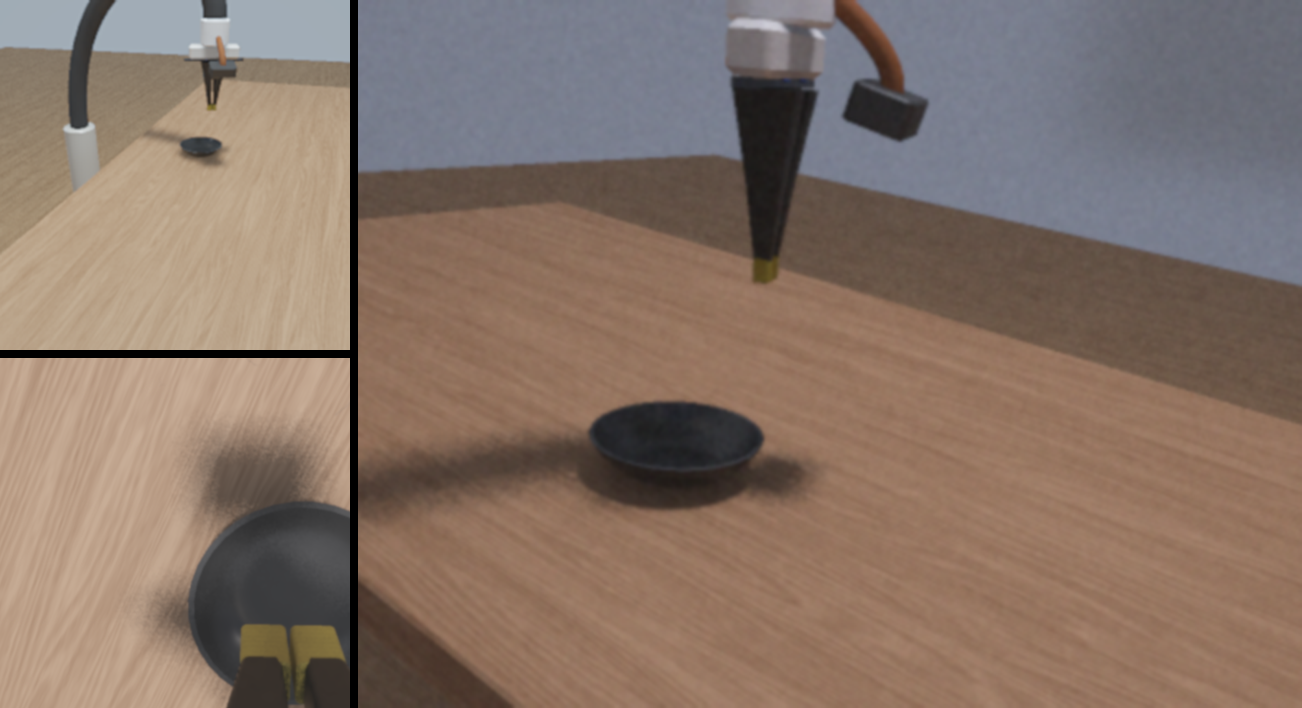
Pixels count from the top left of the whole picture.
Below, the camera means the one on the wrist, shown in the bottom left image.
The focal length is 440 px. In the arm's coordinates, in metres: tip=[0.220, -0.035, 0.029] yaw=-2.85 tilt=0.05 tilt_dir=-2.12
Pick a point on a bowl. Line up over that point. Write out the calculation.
Bowl: pixel (300, 585)
Going straight down, the gripper lands at: (260, 520)
Gap right in the picture ≈ 0.023 m
Gap up in the picture ≈ -0.040 m
Picture right, in the arm's axes = (cos(yaw), sin(yaw)) = (cos(-2.85), sin(-2.85)) = (-0.958, -0.287)
Picture up, in the arm's axes = (-sin(yaw), cos(yaw)) = (0.287, -0.958)
Move = gap right · picture right + gap up · picture up = 0.023 · (-0.958, -0.287) + (-0.040) · (0.287, -0.958) = (-0.034, 0.032) m
Target = tip + move = (0.220, -0.035) + (-0.034, 0.032) = (0.186, -0.003) m
Length of the move = √((-0.034)² + 0.032²) = 0.047 m
Lined up before the move (within 0.02 m)? 0.047 ≥ 0.02, so no
